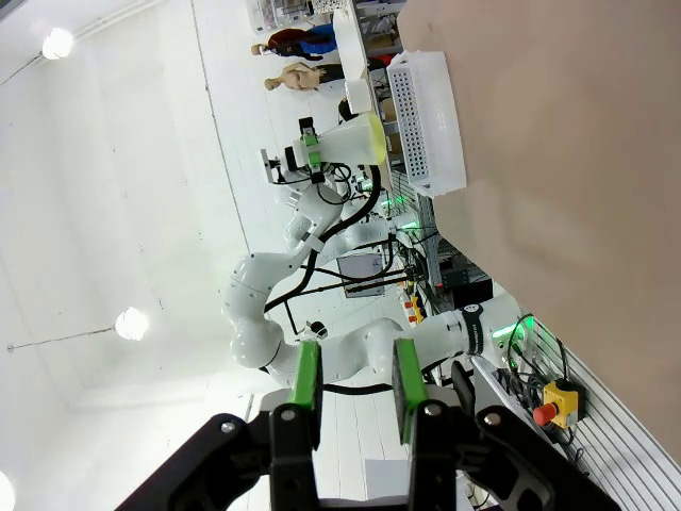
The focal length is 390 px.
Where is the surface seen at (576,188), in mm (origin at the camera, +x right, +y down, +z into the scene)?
(256, -80, 363)

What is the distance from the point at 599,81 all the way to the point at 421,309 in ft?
6.441

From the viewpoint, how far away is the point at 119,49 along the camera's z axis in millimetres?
3626

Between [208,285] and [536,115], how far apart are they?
4.796m

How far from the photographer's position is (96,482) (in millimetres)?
2553

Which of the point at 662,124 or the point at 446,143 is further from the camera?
the point at 446,143

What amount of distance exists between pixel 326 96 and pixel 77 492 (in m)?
5.018

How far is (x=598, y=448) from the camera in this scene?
1.844 ft

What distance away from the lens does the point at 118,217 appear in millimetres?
4272

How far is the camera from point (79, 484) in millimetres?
2491

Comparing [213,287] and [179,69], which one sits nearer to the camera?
[179,69]

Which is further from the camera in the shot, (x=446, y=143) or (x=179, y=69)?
(x=179, y=69)

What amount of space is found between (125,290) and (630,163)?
17.580 ft

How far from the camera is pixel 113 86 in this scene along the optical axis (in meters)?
3.768

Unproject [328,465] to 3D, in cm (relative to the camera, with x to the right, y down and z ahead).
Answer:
(-10.8, 147.9, 252.8)

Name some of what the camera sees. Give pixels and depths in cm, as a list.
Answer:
- flask (351, 137): 71.2 cm

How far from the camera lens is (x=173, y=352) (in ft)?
14.799

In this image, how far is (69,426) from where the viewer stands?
10.511 ft
